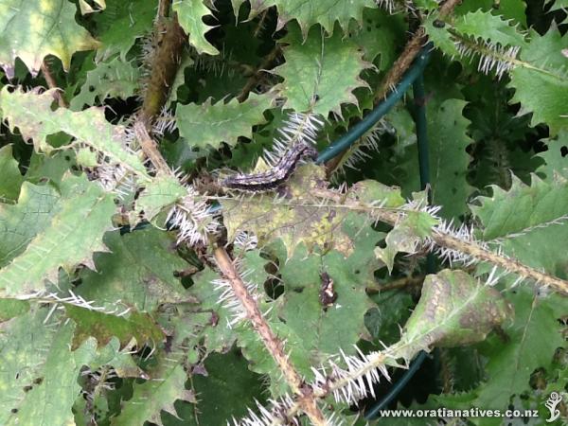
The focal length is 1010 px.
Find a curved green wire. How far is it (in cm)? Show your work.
Location: (424, 177)
Endpoints: (367, 418), (430, 44)
Span in the image = sqrt((430 - 367)^2 + (418 - 44)^2) = 379 px
True span ≈ 15.5 cm
Depth = focal length * true span / span in the image = 1010 * 15.5 / 379 = 41.3 cm
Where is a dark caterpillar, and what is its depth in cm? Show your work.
Location: (274, 173)
Endpoints: (224, 186), (316, 150)
Span in the image = sqrt((316 - 224)^2 + (186 - 150)^2) = 99 px
True span ≈ 3.5 cm
Depth = focal length * true span / span in the image = 1010 * 3.5 / 99 = 35.7 cm
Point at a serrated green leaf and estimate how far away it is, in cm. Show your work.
Location: (290, 216)
Endpoints: (222, 209), (341, 221)
Span in the image = sqrt((341 - 222)^2 + (221 - 209)^2) = 120 px
True span ≈ 4.2 cm
Depth = focal length * true span / span in the image = 1010 * 4.2 / 120 = 35.4 cm
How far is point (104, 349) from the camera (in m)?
0.37
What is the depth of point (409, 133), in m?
0.46
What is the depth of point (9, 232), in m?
0.37
